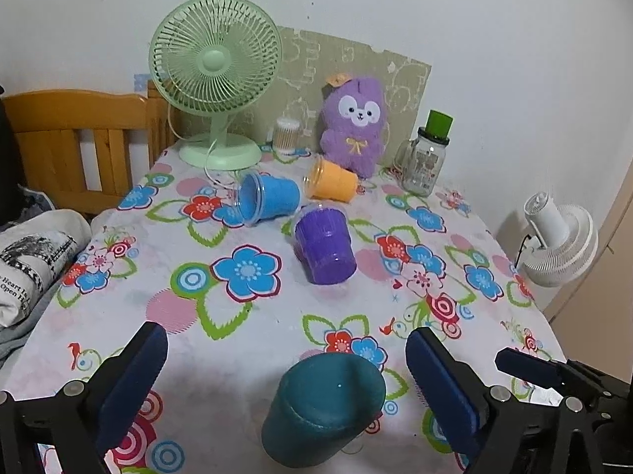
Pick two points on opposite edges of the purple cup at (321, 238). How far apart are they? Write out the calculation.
Actual size ≈ 9.7 cm
Edge pixels: (314, 207), (332, 284)
Size in the image = √((332 − 314)² + (284 − 207)²) = 79 px
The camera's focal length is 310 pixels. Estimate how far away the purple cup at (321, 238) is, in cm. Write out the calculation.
Depth = focal length × actual size / size in the image = 310 × 9.7 / 79 = 38.1 cm
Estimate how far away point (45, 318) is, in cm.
25.1
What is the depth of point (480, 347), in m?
0.31
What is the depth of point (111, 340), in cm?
25.6
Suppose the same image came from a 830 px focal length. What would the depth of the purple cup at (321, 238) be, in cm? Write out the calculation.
Depth = focal length × actual size / size in the image = 830 × 9.7 / 79 = 101.9 cm
